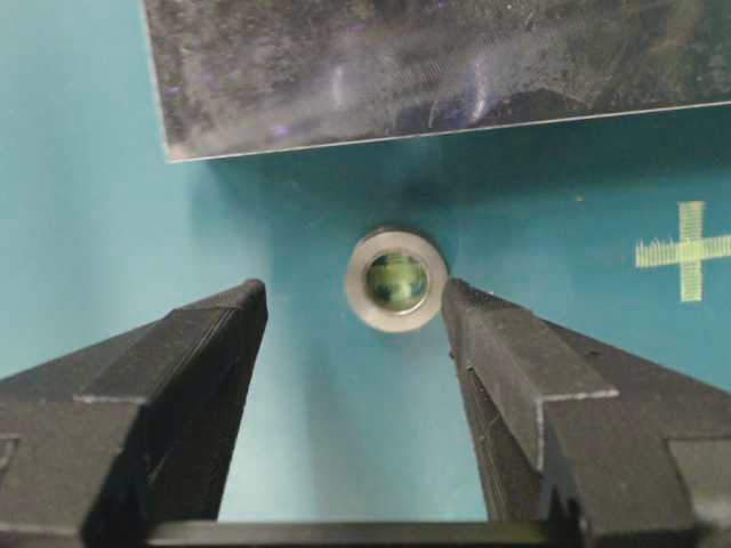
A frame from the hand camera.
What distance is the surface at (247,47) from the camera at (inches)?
About 5.9 in.

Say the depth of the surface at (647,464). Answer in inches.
About 3.1 in.

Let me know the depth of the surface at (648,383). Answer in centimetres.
About 9.4 cm.

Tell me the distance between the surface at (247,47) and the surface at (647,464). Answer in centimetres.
About 11.1 cm.

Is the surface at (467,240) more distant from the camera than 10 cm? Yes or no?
Yes.

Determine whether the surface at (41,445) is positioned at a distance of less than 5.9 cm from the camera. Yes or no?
No.

